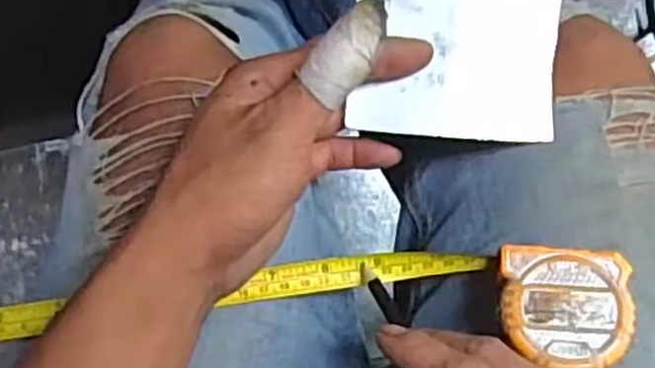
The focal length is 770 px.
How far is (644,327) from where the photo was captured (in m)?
0.366

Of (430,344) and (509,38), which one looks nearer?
(430,344)

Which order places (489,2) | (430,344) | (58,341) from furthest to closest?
(489,2)
(430,344)
(58,341)

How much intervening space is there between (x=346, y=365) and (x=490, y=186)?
0.383 ft

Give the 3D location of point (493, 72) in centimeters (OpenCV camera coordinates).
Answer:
(8.0, -5.4, 37.7)

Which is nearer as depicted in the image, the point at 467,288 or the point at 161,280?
the point at 161,280

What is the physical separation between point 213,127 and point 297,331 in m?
0.117

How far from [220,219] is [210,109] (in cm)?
4.8

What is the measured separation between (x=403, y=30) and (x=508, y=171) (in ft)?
0.295

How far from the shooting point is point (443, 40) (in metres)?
0.370

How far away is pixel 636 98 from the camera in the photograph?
0.395 m

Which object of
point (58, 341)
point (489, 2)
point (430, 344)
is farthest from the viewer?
point (489, 2)

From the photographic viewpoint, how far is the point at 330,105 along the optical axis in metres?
0.305

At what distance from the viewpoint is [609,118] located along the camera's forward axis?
384 mm

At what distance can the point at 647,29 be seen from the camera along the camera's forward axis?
2.966 feet

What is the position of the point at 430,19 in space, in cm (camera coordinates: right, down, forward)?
(4.9, -7.8, 36.8)

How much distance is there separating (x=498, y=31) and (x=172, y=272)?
7.65 inches

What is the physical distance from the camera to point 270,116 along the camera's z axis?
0.991 feet

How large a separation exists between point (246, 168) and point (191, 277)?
5.1cm

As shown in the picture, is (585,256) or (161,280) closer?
(161,280)

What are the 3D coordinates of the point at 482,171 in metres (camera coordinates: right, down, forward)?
(0.080, -0.007, 0.401)

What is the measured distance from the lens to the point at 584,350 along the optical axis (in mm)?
341

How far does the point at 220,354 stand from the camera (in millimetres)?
346
